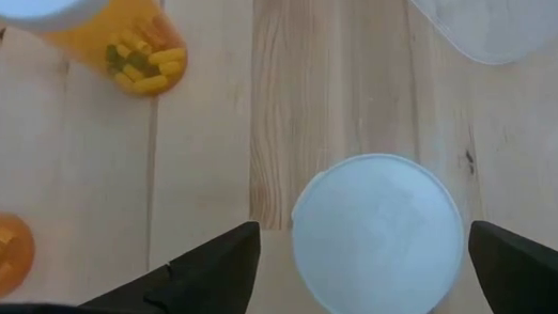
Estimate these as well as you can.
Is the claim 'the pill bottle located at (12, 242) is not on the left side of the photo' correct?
no
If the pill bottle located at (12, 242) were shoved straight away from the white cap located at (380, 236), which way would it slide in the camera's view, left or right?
left
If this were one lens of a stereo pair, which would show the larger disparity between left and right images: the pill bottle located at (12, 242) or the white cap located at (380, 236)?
the white cap
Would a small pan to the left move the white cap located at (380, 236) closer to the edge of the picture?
yes
